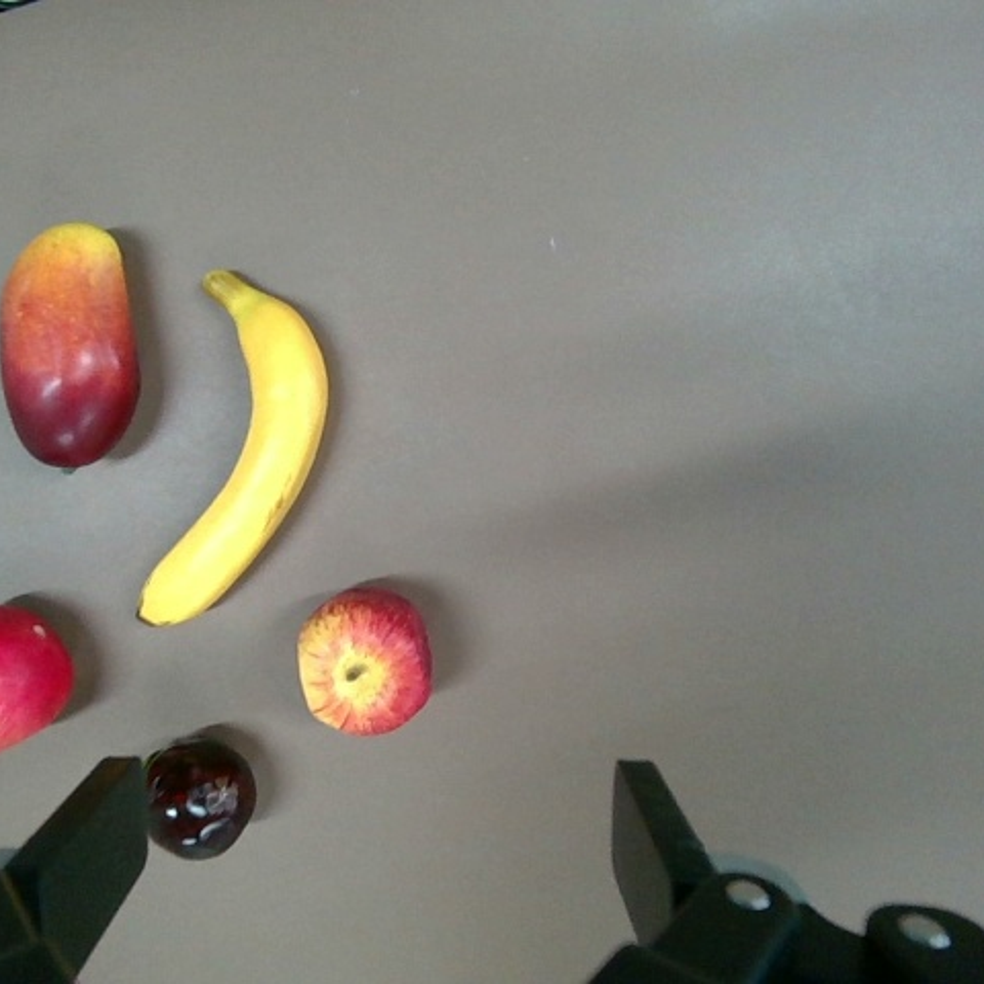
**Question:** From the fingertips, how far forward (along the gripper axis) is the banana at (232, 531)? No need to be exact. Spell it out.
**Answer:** Nine inches.

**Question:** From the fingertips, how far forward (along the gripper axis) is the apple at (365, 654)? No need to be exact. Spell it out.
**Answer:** Eight inches.

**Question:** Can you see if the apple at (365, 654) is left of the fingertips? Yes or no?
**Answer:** Yes.

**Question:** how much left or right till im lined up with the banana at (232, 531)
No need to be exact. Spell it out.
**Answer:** Four inches left.

